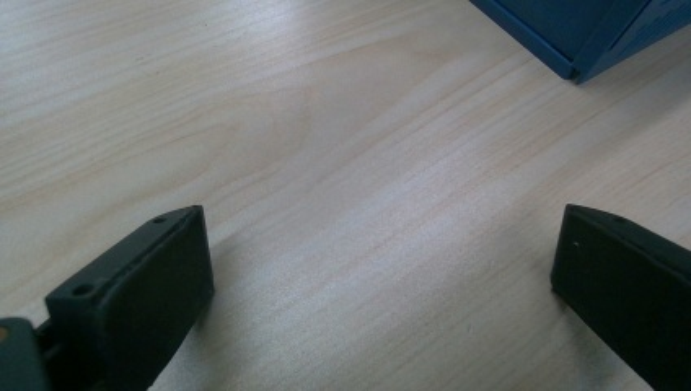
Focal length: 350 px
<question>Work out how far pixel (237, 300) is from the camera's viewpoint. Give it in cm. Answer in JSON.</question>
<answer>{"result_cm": 9.3}</answer>
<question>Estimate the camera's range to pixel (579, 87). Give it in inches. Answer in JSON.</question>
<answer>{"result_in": 5.0}</answer>
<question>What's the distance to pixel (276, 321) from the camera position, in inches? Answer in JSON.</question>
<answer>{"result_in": 3.6}</answer>
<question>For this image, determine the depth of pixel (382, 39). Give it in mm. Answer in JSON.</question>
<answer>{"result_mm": 138}</answer>
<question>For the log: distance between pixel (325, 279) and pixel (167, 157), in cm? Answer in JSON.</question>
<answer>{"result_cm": 6.6}</answer>
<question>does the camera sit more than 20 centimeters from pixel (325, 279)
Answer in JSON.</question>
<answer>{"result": false}</answer>
